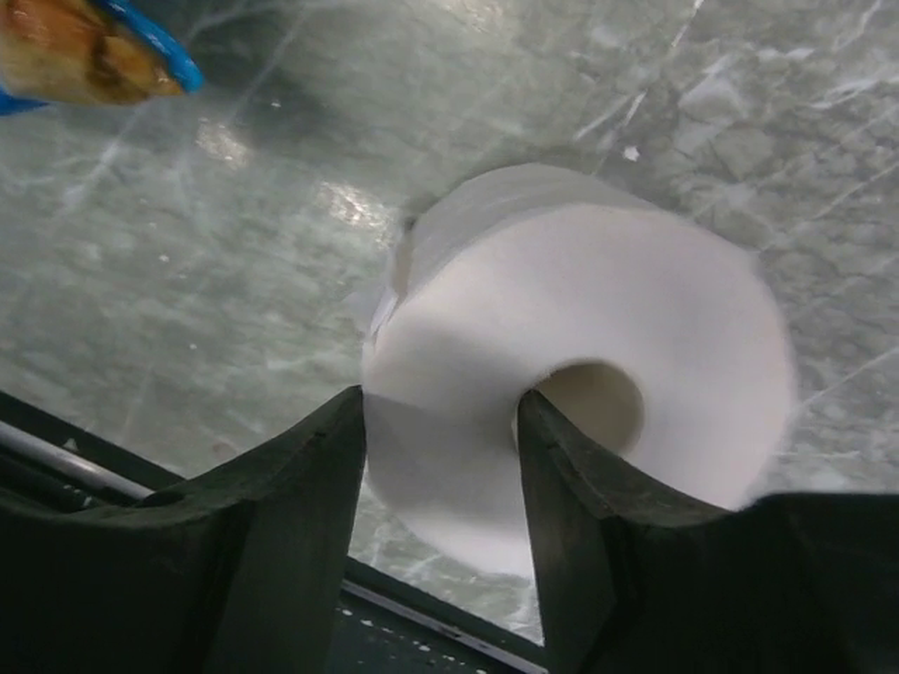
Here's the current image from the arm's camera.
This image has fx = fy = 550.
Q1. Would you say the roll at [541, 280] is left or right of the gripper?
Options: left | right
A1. right

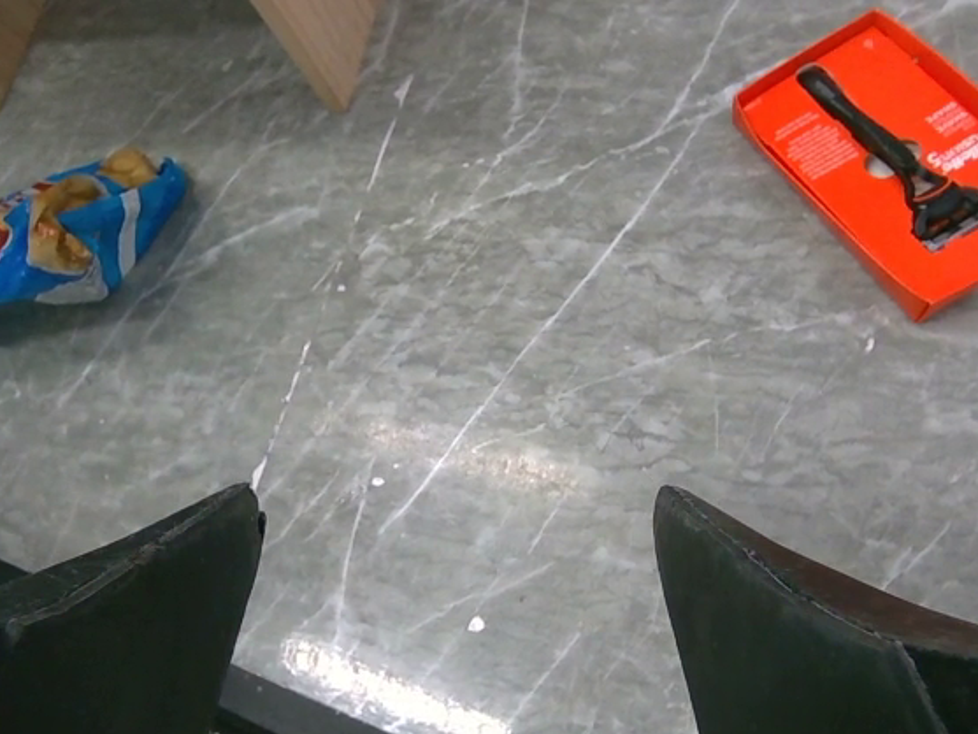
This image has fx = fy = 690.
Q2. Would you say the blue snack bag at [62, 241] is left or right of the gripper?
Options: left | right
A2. left

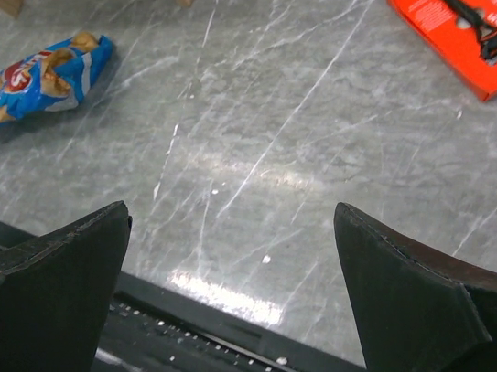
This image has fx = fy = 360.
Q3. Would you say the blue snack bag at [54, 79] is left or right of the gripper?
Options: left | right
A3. left

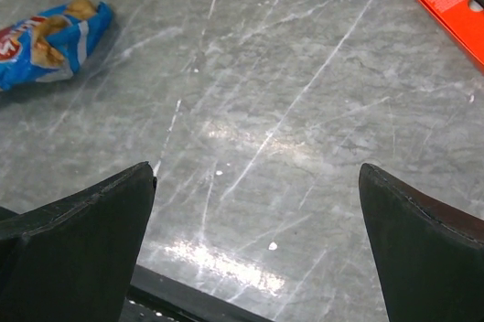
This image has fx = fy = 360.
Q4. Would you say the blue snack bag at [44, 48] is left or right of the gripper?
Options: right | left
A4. left

